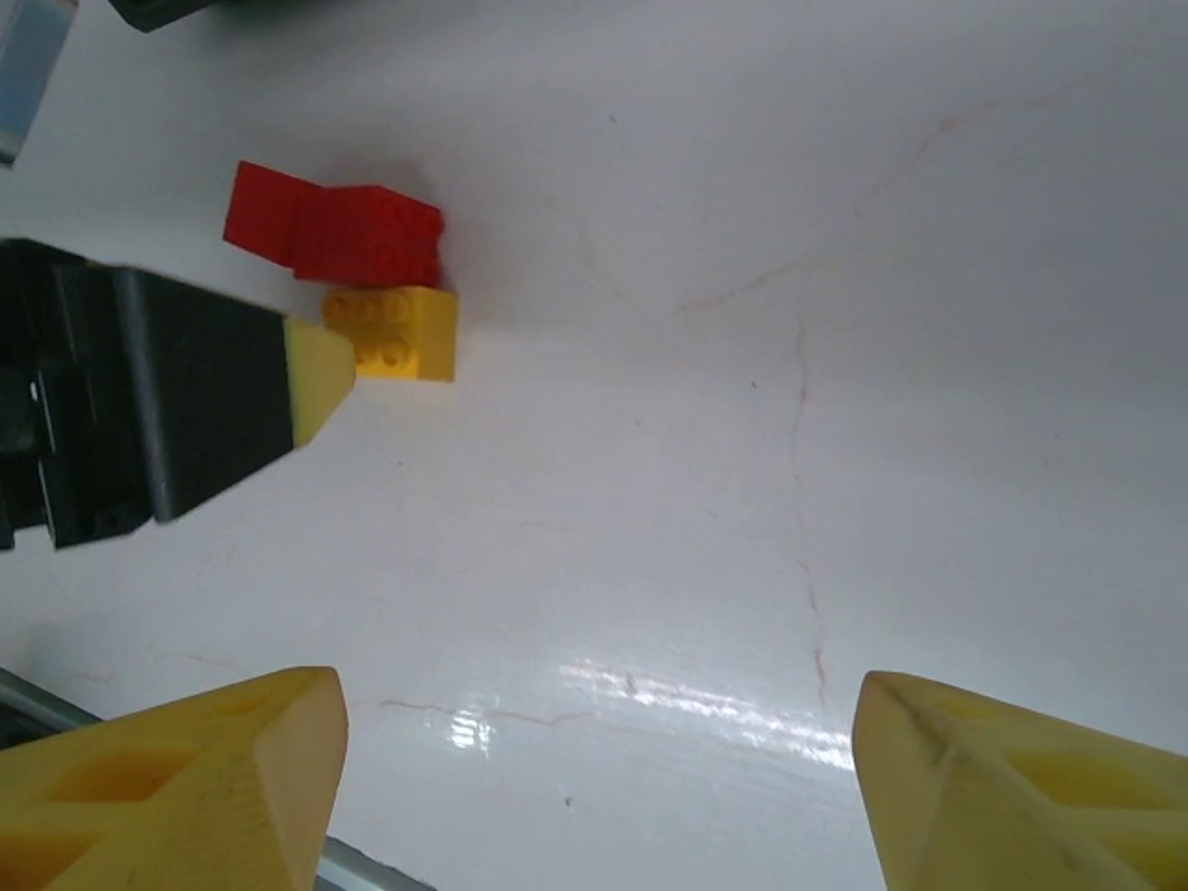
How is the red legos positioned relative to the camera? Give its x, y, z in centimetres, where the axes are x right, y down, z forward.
(-8.7, -7.4, 24.8)
